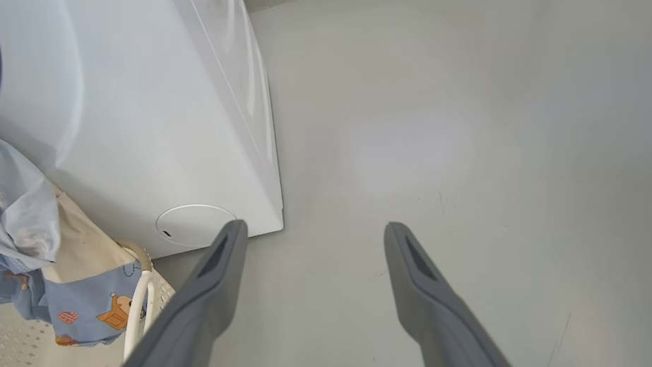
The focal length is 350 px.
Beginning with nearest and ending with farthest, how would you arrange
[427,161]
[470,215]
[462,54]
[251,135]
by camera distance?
[251,135] → [470,215] → [427,161] → [462,54]

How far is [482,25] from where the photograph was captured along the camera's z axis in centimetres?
72.1

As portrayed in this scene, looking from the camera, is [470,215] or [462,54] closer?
[470,215]

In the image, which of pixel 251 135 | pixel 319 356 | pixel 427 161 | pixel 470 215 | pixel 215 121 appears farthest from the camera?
pixel 427 161

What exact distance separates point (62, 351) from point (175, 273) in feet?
0.641

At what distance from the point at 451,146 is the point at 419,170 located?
6.8 cm

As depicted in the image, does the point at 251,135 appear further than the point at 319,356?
No

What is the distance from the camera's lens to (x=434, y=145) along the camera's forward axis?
571mm

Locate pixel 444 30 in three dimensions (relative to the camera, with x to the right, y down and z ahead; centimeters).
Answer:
(25.2, -32.4, 73.6)

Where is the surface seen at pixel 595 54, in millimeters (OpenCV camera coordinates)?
(475, -227, 616)

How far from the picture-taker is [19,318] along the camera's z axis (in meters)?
0.443

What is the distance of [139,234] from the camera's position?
17.66 inches

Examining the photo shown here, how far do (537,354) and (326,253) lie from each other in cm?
26.8

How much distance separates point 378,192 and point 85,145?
0.387 metres

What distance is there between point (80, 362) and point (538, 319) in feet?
1.958

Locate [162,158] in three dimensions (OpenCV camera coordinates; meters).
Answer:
(-0.169, -0.026, 0.349)

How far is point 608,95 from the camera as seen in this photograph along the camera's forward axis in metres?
0.559

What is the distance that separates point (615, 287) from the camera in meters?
0.404

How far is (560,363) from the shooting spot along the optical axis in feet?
1.226

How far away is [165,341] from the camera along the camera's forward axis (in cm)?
6.2

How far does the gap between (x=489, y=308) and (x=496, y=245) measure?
0.084m

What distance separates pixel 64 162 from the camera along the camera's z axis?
33.1 cm

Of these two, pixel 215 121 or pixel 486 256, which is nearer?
pixel 215 121
